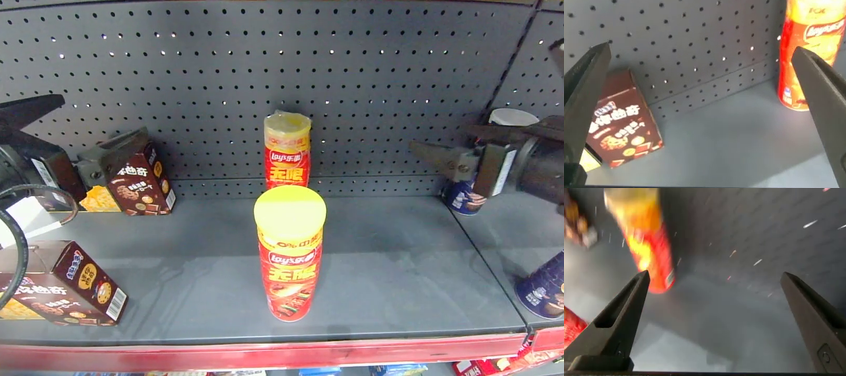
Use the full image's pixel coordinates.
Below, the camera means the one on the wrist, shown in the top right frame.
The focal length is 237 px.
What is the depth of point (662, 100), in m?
0.39
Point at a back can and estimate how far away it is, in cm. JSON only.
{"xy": [812, 42], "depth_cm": 29.8}
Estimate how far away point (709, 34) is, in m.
0.34
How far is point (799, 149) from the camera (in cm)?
34.6
